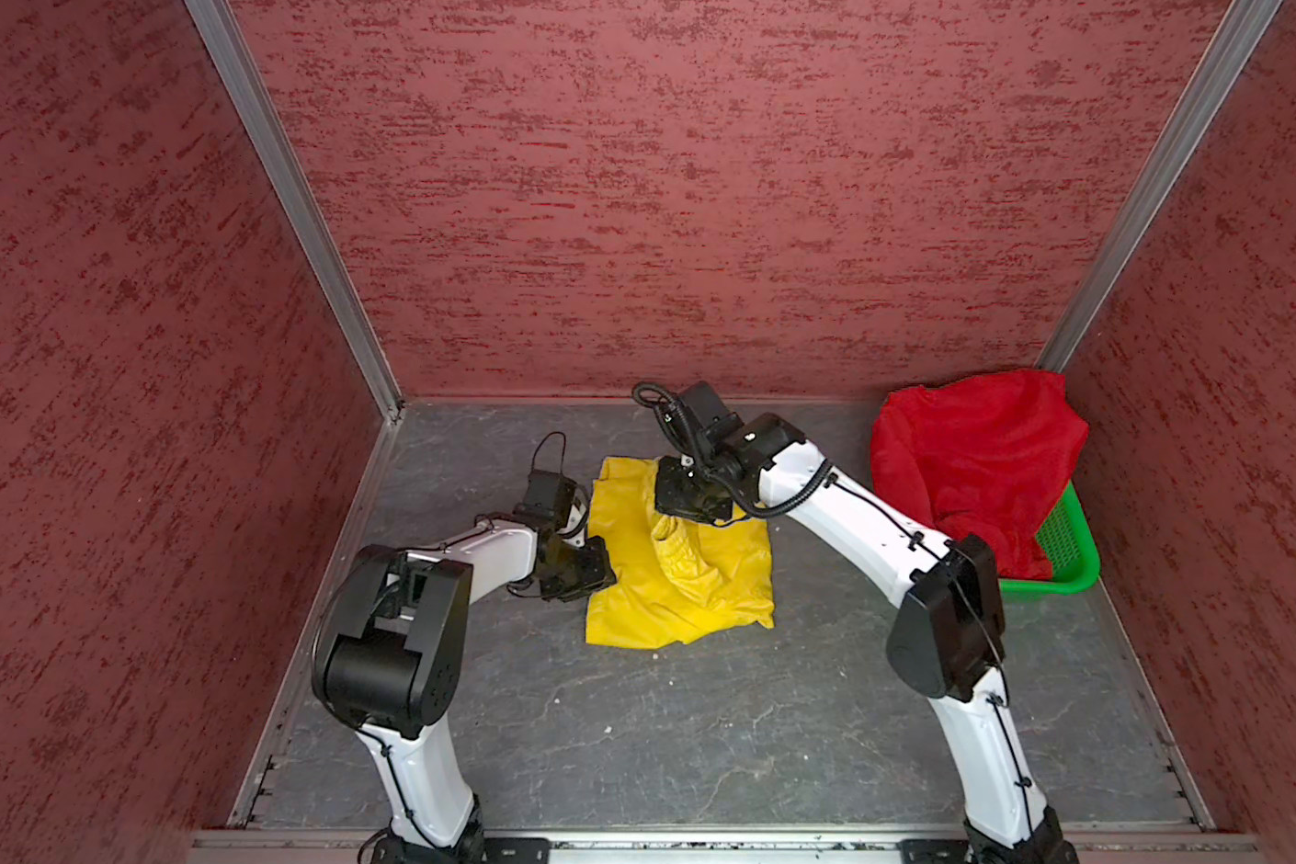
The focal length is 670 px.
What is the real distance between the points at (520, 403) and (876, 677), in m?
0.769
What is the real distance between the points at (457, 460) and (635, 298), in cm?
41.7
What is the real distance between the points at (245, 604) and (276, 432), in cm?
23.6
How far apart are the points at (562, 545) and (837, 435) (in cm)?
58.2
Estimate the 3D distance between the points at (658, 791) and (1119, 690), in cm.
63.5
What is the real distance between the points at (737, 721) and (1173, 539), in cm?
64.1
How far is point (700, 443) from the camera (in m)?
0.715
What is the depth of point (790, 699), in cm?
88.8
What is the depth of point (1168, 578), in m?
0.923
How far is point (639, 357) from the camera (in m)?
1.194
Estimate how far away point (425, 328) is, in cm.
114.5
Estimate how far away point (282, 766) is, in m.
0.840
